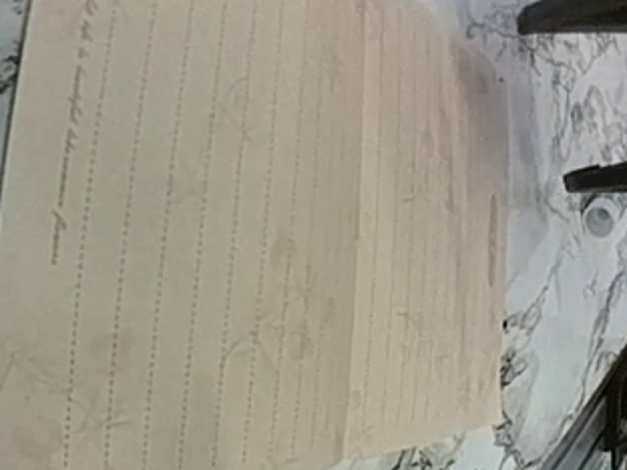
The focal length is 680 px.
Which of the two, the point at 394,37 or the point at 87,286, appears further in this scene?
the point at 394,37

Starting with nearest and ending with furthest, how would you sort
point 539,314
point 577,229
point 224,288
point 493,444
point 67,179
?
point 67,179
point 224,288
point 493,444
point 539,314
point 577,229

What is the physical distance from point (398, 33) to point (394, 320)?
0.289 ft

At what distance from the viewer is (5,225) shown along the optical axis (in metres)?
0.105

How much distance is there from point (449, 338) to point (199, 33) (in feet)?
0.443

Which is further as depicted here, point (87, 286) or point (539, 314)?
point (539, 314)

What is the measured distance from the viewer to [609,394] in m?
0.410

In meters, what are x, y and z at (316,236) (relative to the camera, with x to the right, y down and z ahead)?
(0.001, 0.000, 0.170)

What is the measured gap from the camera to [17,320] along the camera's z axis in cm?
10.6

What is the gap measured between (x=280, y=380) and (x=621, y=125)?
1.258ft

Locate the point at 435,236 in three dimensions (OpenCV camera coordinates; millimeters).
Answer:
(39, 0, 218)

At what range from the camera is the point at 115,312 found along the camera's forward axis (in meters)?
0.122

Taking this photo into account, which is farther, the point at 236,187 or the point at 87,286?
the point at 236,187

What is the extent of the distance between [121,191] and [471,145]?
15.3 cm

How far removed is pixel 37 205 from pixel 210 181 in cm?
4.1

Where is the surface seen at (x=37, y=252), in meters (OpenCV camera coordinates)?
(-0.047, 0.003, 0.110)

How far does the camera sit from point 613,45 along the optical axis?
0.450m

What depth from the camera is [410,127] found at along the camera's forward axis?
0.208 metres

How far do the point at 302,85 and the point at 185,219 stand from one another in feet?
0.169

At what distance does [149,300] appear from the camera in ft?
0.423

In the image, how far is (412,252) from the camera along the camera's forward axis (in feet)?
0.678

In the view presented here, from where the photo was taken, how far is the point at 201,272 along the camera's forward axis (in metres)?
0.140

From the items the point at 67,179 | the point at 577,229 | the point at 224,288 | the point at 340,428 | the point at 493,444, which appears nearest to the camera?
the point at 67,179
